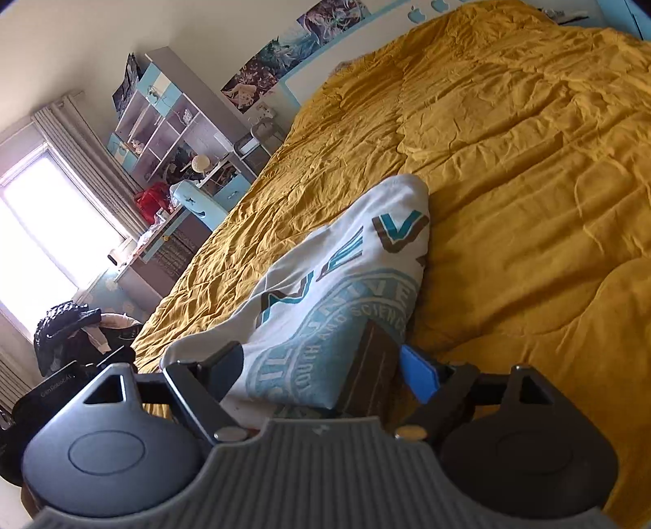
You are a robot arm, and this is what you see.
Relative to the camera, the point at (59, 280) sits at a depth of 6.0 ft.
Checking the point at (133, 119) against the point at (489, 201), the one with less depth is the point at (489, 201).
Judging by eye, the point at (445, 50) is 3.6 ft from the camera.
